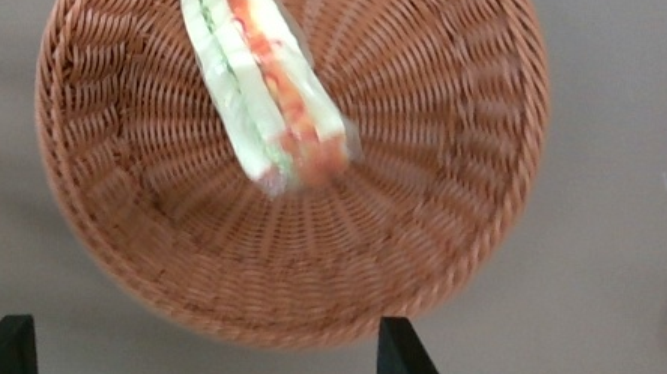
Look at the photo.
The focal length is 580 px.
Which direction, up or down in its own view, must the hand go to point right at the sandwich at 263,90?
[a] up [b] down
[a]

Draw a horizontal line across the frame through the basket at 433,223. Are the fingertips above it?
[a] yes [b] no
[b]

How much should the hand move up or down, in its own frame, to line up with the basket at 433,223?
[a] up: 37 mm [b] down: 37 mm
[b]

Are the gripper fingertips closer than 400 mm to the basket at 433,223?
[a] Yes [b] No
[a]

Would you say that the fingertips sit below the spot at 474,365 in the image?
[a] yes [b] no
[b]

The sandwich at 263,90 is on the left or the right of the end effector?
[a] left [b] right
[b]

